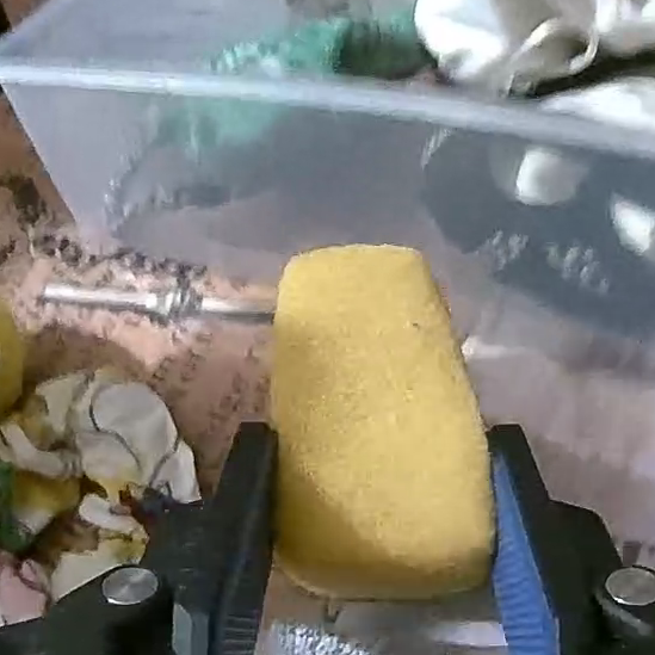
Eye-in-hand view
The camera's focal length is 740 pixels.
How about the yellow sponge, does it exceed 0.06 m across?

No

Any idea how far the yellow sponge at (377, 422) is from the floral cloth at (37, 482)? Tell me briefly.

Approximately 0.091 m.

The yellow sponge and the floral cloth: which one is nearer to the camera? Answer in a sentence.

The yellow sponge is closer.

